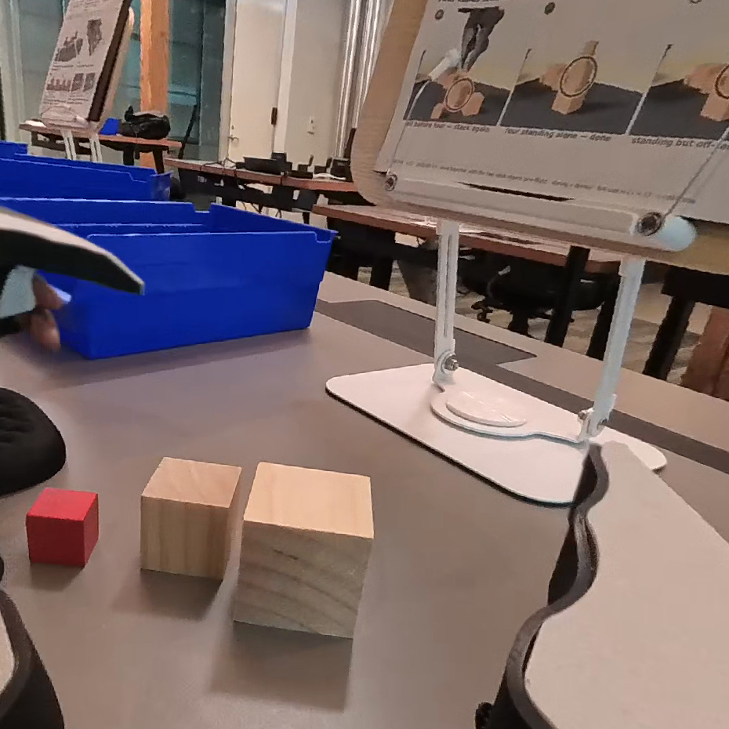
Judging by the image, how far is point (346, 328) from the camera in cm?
74.0

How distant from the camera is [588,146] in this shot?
41.8 centimetres

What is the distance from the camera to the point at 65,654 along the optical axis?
0.683 ft

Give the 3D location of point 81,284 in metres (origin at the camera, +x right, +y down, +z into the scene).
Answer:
(-0.221, -0.057, 0.475)

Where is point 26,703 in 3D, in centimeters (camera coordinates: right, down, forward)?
(-3.7, 3.7, 5.9)

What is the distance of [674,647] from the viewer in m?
0.077

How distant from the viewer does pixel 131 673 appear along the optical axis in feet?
0.677

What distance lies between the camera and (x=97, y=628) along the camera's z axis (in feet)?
0.736

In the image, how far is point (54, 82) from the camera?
1427 mm

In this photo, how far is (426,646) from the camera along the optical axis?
0.252 meters

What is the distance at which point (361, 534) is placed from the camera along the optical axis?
234 mm

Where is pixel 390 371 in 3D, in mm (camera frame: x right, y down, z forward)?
(18, 15, 589)
